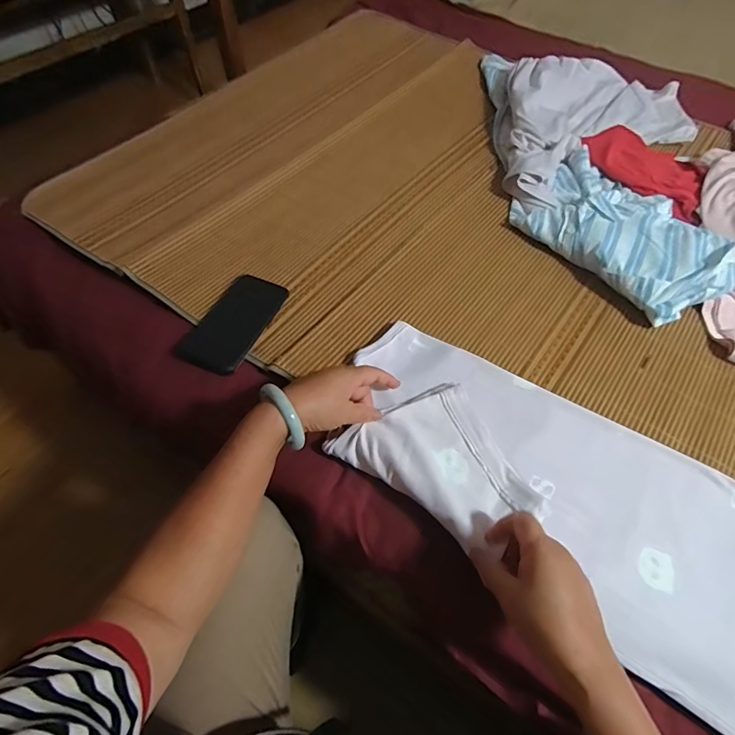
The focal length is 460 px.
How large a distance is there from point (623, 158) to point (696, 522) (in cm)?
68.2

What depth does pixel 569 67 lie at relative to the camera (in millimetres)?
981

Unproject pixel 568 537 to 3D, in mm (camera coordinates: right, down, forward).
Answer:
(208, 177, 468)

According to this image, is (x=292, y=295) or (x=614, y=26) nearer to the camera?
(x=292, y=295)

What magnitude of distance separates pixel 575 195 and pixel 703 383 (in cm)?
37.6

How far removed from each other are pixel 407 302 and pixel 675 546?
0.436m

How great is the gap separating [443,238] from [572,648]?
1.963 ft

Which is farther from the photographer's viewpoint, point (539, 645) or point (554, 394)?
point (554, 394)

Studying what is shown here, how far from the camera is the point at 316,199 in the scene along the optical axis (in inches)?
31.59

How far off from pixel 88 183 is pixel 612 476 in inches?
35.85

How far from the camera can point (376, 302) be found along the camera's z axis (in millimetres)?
674

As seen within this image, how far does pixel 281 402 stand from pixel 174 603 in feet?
0.646

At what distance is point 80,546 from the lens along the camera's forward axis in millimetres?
1092

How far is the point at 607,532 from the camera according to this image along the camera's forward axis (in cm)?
47.6

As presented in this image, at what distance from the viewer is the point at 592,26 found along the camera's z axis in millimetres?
1351

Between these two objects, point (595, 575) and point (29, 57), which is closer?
point (595, 575)

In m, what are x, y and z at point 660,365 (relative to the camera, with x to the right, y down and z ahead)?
(0.399, -0.002, 0.623)

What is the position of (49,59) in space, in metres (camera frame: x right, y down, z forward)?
(-1.085, -1.048, 1.597)

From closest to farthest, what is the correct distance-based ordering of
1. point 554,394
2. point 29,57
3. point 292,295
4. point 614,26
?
point 554,394 < point 292,295 < point 614,26 < point 29,57

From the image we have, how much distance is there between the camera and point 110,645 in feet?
1.058

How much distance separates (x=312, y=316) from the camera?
652mm

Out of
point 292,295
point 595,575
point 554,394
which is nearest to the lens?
point 595,575

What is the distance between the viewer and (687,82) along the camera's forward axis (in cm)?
102.0
